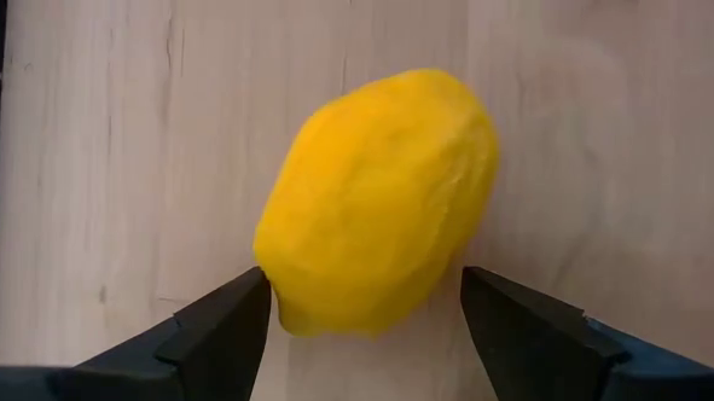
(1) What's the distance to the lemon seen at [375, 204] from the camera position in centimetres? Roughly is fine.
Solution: About 8 centimetres.
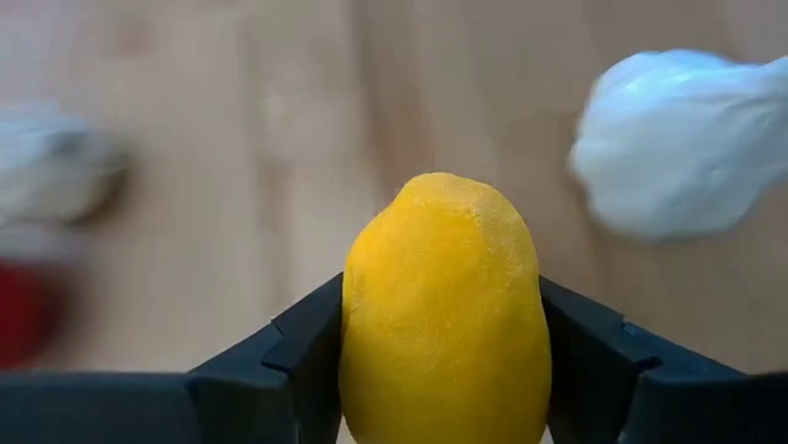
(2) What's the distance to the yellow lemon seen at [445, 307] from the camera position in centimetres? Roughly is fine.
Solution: About 7 centimetres.
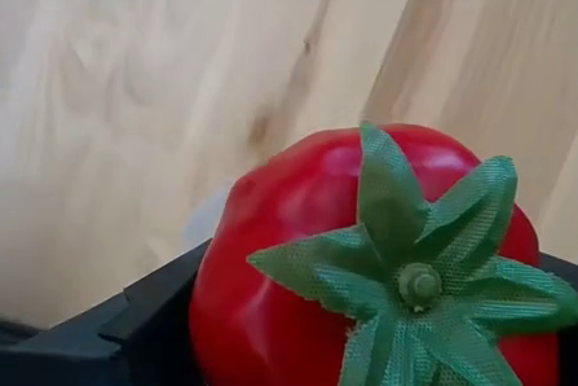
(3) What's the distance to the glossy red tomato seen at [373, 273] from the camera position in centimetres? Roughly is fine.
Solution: About 7 centimetres.
